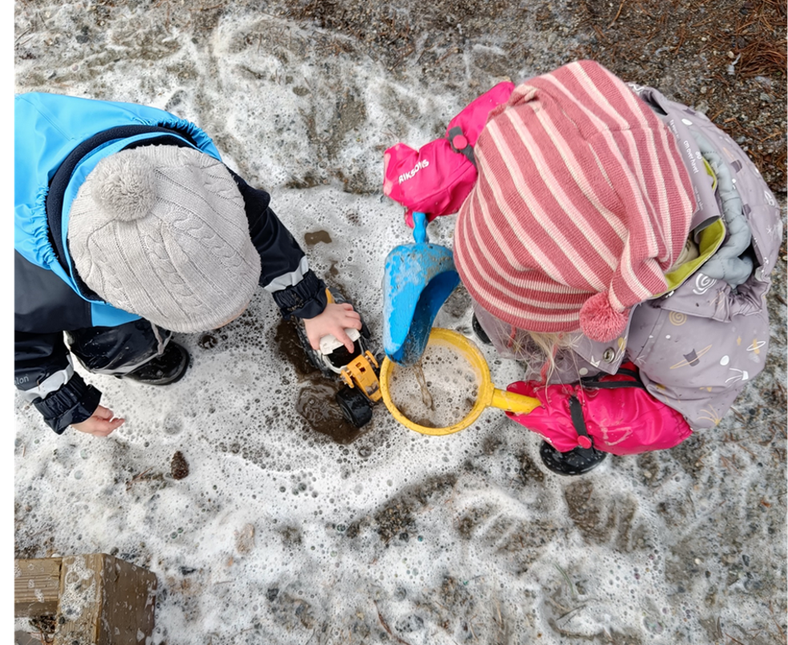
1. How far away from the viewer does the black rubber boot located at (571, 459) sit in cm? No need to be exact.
81 cm
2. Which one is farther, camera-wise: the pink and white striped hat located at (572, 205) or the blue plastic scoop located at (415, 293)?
the blue plastic scoop
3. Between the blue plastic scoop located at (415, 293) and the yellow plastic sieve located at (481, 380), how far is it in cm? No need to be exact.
16 cm
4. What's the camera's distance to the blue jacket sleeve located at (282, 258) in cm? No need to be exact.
74 cm
